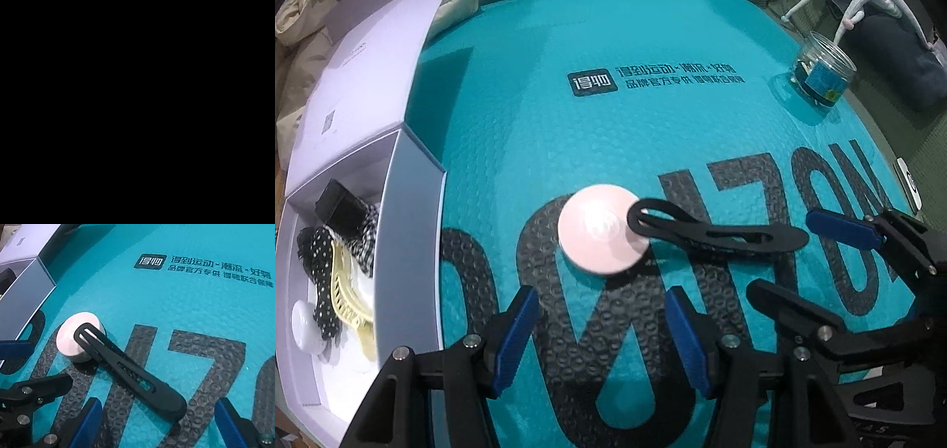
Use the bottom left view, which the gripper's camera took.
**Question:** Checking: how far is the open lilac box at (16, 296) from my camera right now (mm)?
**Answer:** 212 mm

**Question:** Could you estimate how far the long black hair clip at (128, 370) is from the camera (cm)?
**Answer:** 15.0 cm

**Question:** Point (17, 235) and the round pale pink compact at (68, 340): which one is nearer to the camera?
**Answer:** the round pale pink compact at (68, 340)

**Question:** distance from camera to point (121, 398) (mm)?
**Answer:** 157 mm

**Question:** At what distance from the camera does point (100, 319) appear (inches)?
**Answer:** 8.3 in

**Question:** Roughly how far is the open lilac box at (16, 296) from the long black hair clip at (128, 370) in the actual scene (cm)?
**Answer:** 18.3 cm

